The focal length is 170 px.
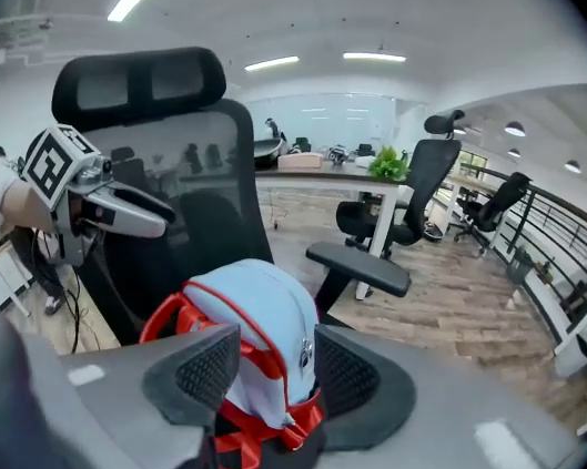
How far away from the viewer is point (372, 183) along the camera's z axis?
0.693 meters

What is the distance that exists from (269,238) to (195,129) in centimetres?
154.6

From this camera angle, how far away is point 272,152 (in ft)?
2.751

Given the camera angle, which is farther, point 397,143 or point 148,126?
point 397,143

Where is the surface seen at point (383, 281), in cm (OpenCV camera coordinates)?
(17.8, 8.9, 30.7)

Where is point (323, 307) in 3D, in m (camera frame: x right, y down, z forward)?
(0.090, 0.213, 0.465)

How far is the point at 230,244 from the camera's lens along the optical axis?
0.398m

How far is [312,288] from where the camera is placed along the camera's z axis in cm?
118.3

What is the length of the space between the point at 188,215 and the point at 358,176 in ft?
2.158

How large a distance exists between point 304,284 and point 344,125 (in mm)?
4427

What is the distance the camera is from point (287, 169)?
85.6cm

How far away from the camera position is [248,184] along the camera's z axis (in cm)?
42.2

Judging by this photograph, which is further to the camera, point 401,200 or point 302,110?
point 302,110

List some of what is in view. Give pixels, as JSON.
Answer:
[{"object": "bag", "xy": [255, 307]}]

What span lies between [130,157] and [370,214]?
1.296 m

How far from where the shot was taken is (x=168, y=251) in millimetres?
291

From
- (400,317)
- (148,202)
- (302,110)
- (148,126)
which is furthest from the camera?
(302,110)

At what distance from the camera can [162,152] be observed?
274mm
